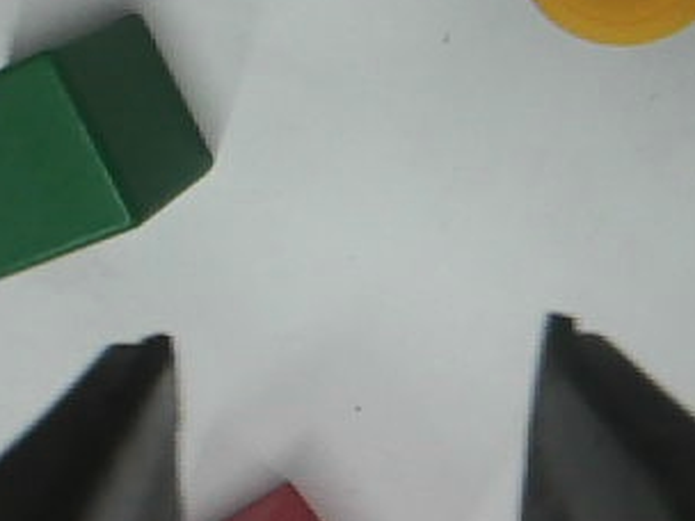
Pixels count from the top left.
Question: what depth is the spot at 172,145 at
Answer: roughly 11.5 in

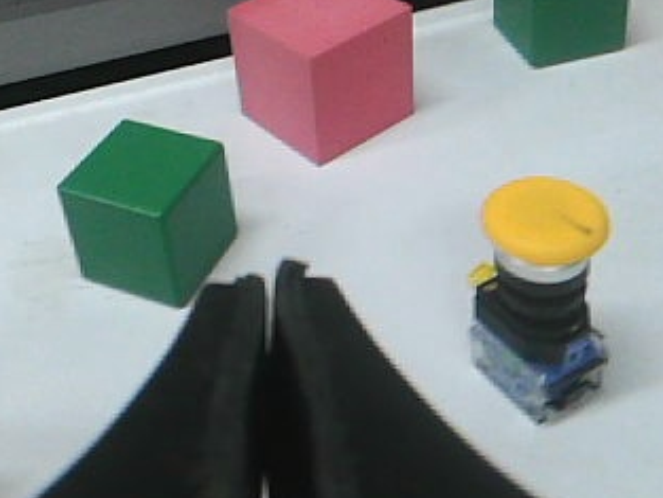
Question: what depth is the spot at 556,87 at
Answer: roughly 19.6 in

